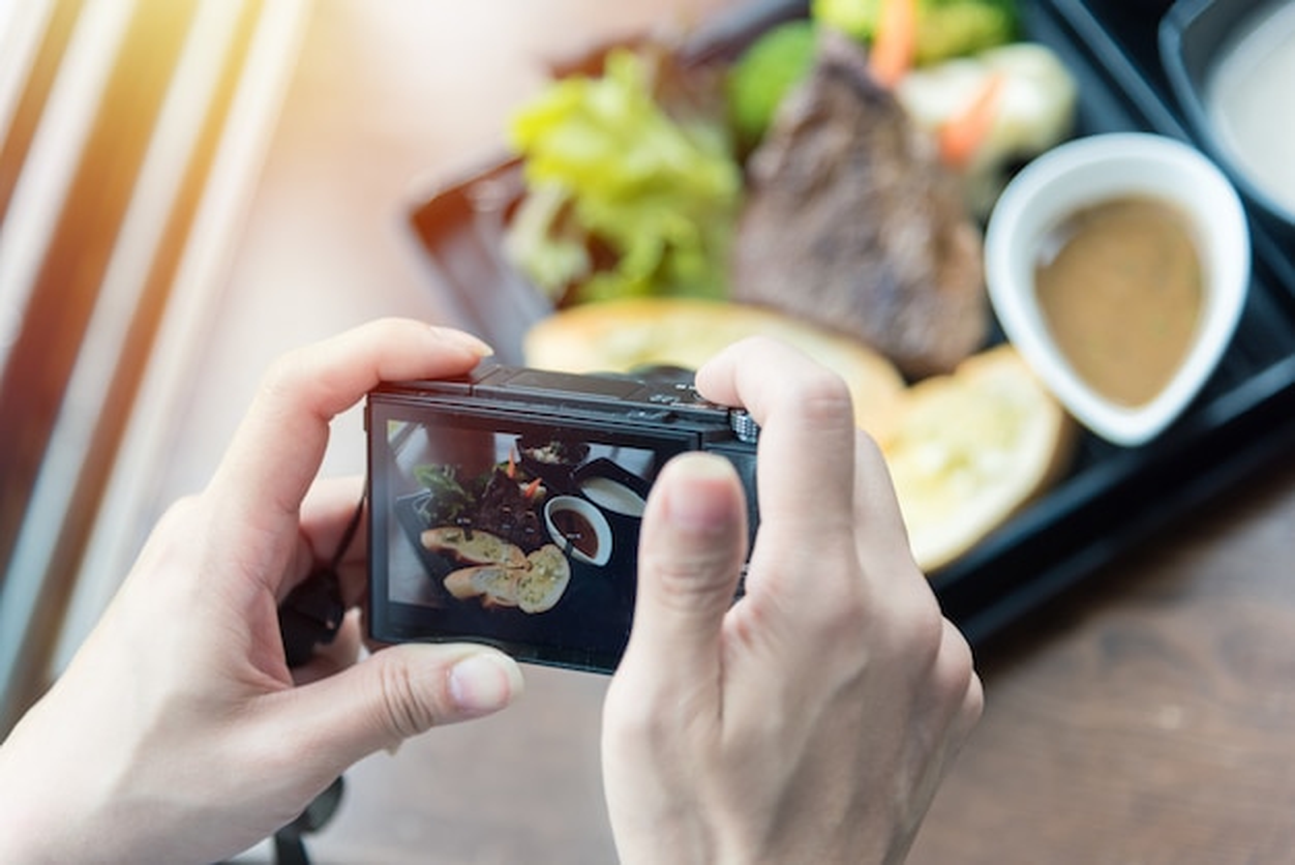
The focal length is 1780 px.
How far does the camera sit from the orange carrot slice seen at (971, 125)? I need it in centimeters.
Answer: Roughly 60.4 centimeters.
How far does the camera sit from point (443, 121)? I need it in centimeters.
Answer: Roughly 66.5 centimeters.
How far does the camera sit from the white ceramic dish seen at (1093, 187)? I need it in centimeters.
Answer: Roughly 58.4 centimeters.
